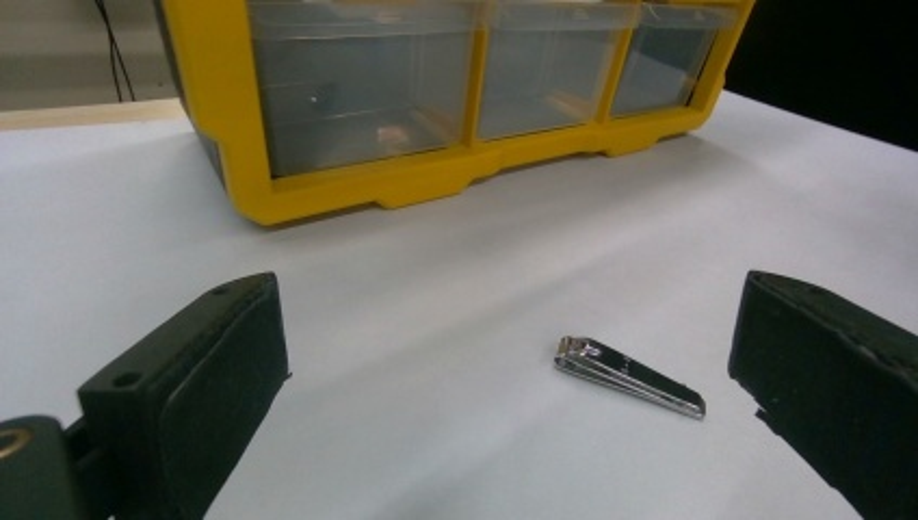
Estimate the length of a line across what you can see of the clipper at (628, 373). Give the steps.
Real size: about 5.8 cm
Edge pixels: (559, 349), (704, 400)
Size in the image = sqrt((704 - 559)^2 + (400 - 349)^2) = 154 px
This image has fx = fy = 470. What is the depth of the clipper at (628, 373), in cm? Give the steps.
Depth = focal length * real size / size in the image = 470 * 5.8 / 154 = 17.7 cm
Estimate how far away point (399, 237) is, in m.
0.25
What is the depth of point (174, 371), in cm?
6.1
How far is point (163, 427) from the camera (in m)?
0.06
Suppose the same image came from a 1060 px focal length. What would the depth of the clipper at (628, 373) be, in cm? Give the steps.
Depth = focal length * real size / size in the image = 1060 * 5.8 / 154 = 39.9 cm
